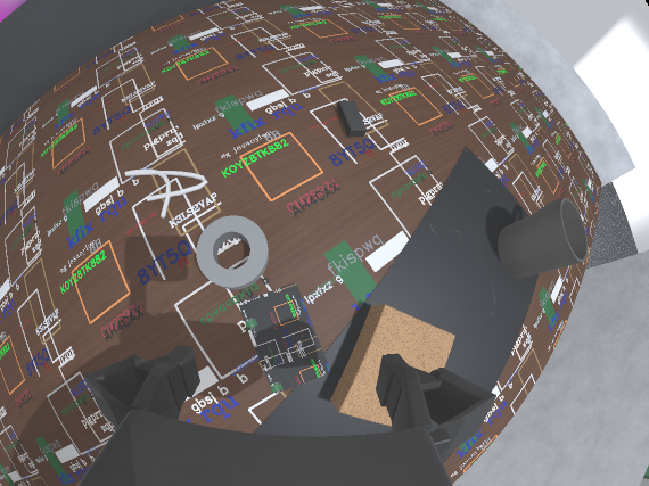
Tell me how far it is between the block located at 351,118 and the mug located at 543,240. Answer in inches. Reply in plain English.
The distance separating the block located at 351,118 and the mug located at 543,240 is roughly 10.0 in.
If I'm looking through this camera, how far away is the card located at 284,338? Answer in inches. Reply in plain English.
The depth of the card located at 284,338 is 8.2 in.
From the spot at pixel 330,298, how far is the box located at 378,342? Answer in inches. Reply in plain English.
The real-world distance between the spot at pixel 330,298 and the box located at 378,342 is approximately 2.3 in.
How far does the camera sit from the mug located at 543,240? Answer in inches. Reply in plain English.
Looking through the camera, the mug located at 543,240 is about 8.2 in away.
how far away is the block located at 351,118 from the camera in this shot
Answer in inches. Reply in plain English.
From the viewpoint of this photo, the block located at 351,118 is 10.6 in away.
Looking at this photo, is the spot at pixel 330,298 or the box located at 378,342 farther from where the picture was taken? Reply in plain English.
Looking at the spot at pixel 330,298 and the box located at 378,342, the one further back is the spot at pixel 330,298.
please estimate depth for the spot at pixel 35,241
Answer in inches. Reply in plain English.
In this image, the depth of the spot at pixel 35,241 is roughly 6.8 in.
